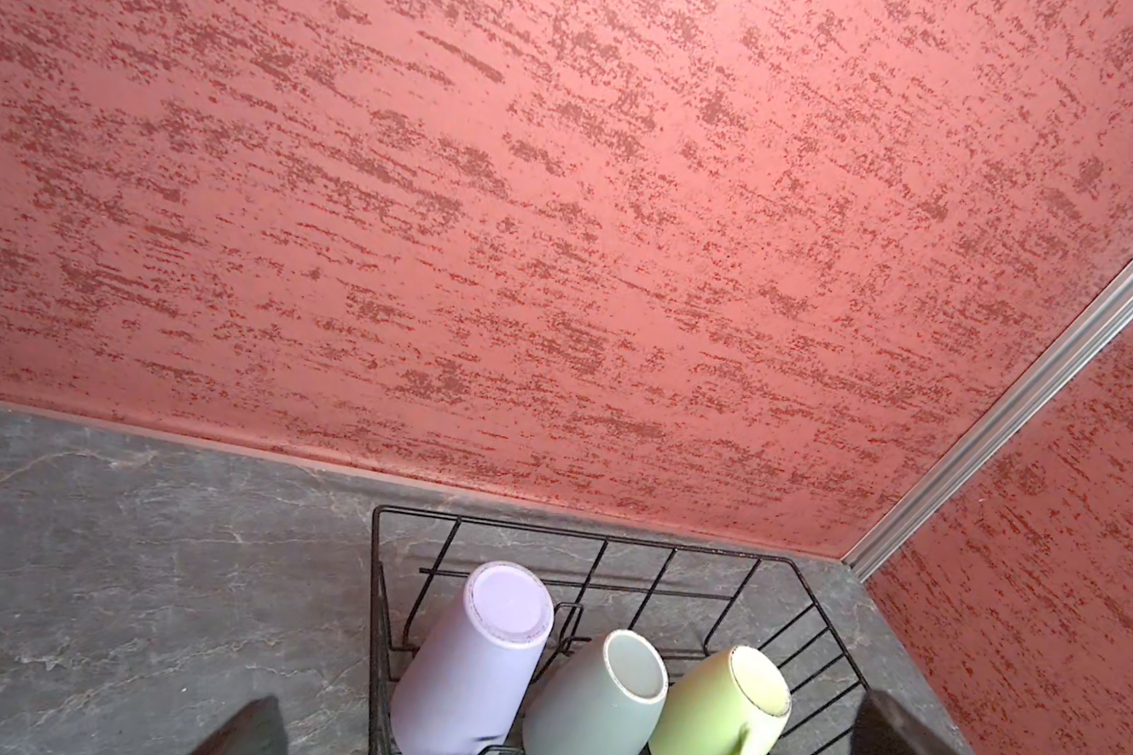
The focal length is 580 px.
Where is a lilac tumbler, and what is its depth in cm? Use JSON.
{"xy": [456, 698], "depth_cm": 35.3}
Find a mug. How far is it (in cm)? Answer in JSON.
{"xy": [723, 716], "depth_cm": 43.2}
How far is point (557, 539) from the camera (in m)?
0.654
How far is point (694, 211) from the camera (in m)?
0.526
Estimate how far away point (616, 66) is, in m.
0.441
